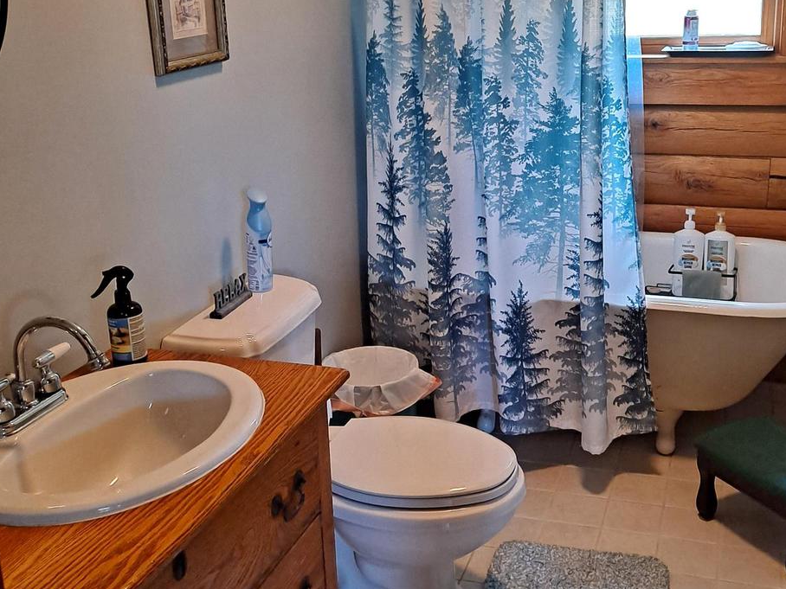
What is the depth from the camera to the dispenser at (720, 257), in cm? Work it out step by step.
Edge pixels: (721, 214), (721, 299)
Real span across the view ≈ 24.7 cm
Span in the image = 299 − 214 = 85 px
Focal length ≈ 960 px
Depth = focal length × real span / span in the image = 960 × 24.7 / 85 = 279.0 cm
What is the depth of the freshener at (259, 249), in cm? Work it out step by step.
Edge pixels: (257, 191), (259, 294)
Real span across the view ≈ 25.0 cm
Span in the image = √((259 − 257)² + (294 − 191)²) = 103 px
Depth = focal length × real span / span in the image = 960 × 25.0 / 103 = 233.0 cm
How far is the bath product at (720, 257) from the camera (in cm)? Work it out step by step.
Edge pixels: (718, 214), (723, 300)
Real span across the view ≈ 25.0 cm
Span in the image = √((723 − 718)² + (300 − 214)²) = 86 px
Depth = focal length × real span / span in the image = 960 × 25.0 / 86 = 279.1 cm
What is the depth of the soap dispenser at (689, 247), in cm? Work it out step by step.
Edge pixels: (688, 208), (682, 295)
Real span across the view ≈ 25.8 cm
Span in the image = √((688 − 682)² + (295 − 208)²) = 87 px
Depth = focal length × real span / span in the image = 960 × 25.8 / 87 = 284.7 cm
